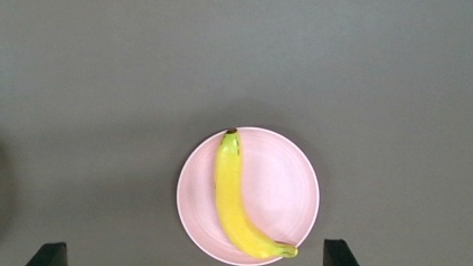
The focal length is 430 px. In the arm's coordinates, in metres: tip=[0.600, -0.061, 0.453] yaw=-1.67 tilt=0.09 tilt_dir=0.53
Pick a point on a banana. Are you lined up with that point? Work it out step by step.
Banana: at (238, 208)
Spot straight below the gripper: (230, 118)
Error right in the picture ≈ 0.011 m
Error up in the picture ≈ -0.122 m
Picture right, in the arm's axes = (cos(yaw), sin(yaw)) = (cos(-1.67), sin(-1.67)) = (-0.099, -0.995)
Picture up, in the arm's axes = (-sin(yaw), cos(yaw)) = (0.995, -0.099)
Move = error right × picture right + error up × picture up = 0.011 × (-0.099, -0.995) + (-0.122) × (0.995, -0.099) = (-0.122, 0.001) m
Goal = tip + move = (0.600, -0.061) + (-0.122, 0.001) = (0.478, -0.060) m
Length of the move = √((-0.122)² + 0.001²) = 0.122 m
Lined up (within 0.02 m)? 0.122 ≥ 0.02, so no
